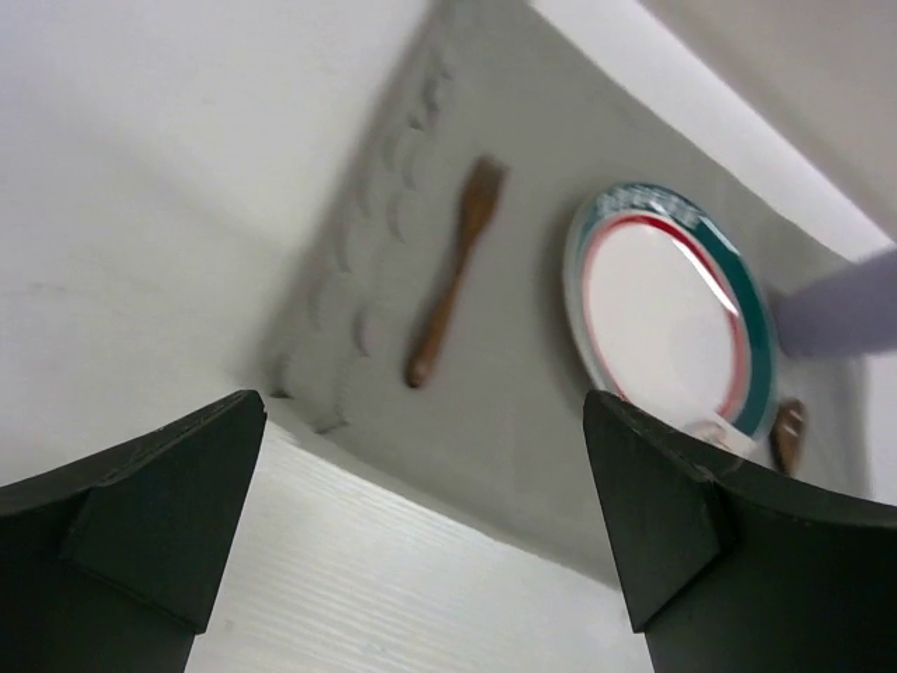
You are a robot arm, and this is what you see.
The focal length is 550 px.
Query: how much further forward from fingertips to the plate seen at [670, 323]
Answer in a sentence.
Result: The approach-axis offset between the TCP and the plate is 6.8 inches.
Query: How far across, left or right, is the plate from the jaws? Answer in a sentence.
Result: Laterally, the plate lies away from the gripper tips by 6.3 inches to the right.
